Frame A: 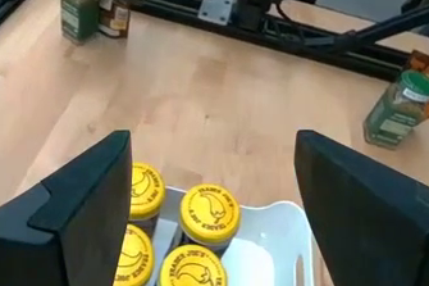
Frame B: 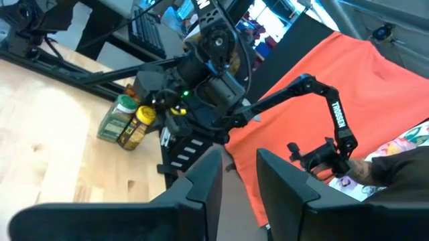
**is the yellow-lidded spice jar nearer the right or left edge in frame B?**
left

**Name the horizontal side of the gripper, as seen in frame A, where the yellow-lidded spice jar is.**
left

